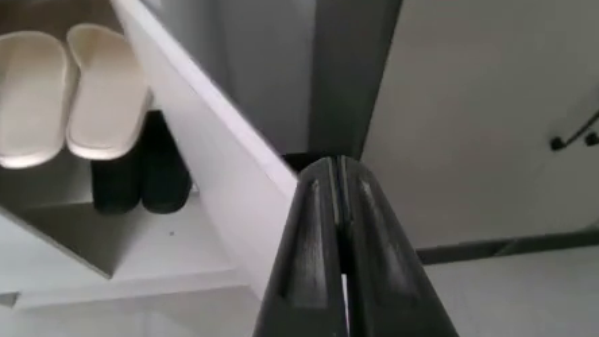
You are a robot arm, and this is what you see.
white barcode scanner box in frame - False
